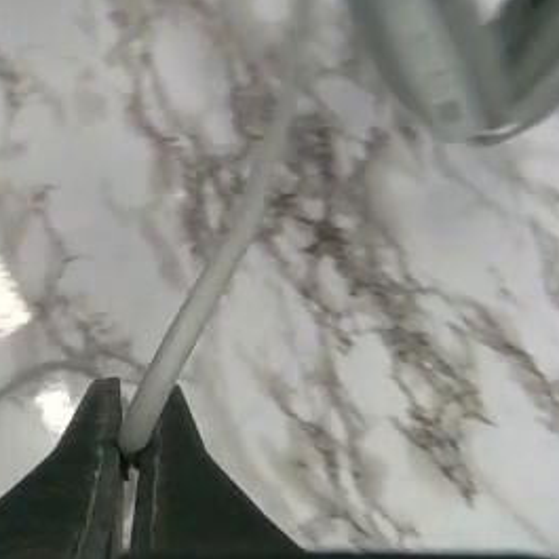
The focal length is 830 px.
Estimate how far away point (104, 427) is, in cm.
10.9
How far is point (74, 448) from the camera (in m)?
0.10
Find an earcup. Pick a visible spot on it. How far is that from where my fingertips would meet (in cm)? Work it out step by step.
Where the fingertips would meet: at (134, 375), depth ≈ 14.9 cm
Earcup: at (427, 39), depth ≈ 39.4 cm
Forward = object depth − fingertip depth = 39.4 − 14.9 = 24.5 cm
Right of the fingertips ≈ 13.0 cm
Down from the fingertips ≈ -12.8 cm
Straight-line distance = √(forward² + right² + down²) = √(24.5² + 13.0² + (-12.8)²) = 30.5 cm
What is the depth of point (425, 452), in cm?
52.9
